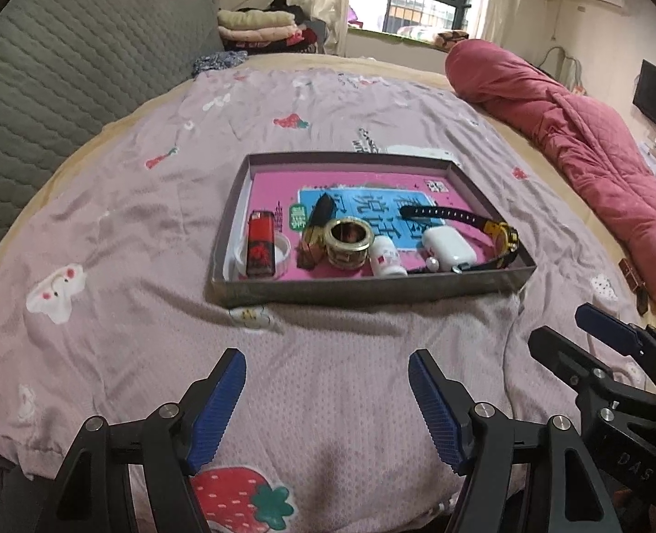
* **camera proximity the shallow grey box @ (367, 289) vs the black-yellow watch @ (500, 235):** shallow grey box
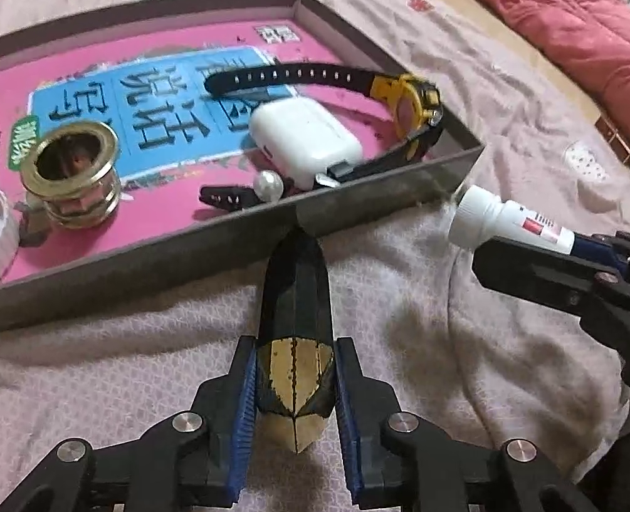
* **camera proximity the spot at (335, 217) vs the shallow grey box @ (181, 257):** shallow grey box @ (181, 257)
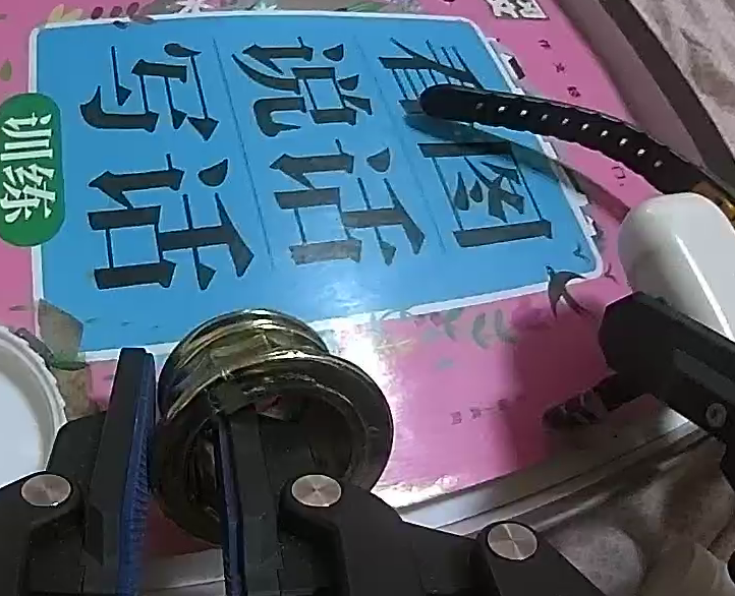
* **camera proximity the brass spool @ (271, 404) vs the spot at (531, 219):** brass spool @ (271, 404)
